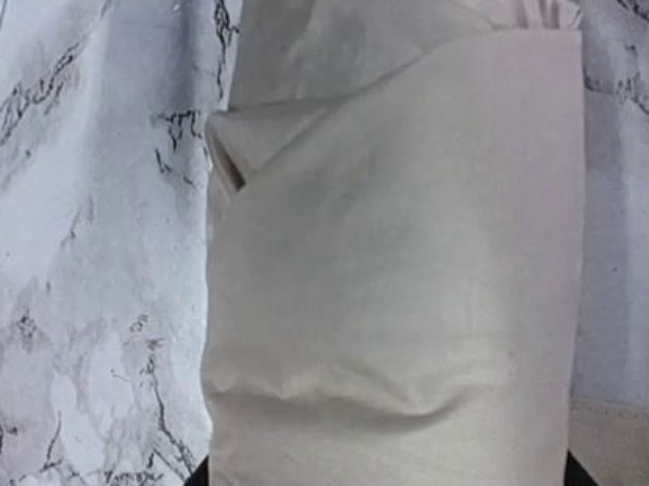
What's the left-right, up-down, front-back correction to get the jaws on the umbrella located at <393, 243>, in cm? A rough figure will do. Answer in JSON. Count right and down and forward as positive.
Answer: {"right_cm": 0, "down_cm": -6, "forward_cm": -1}
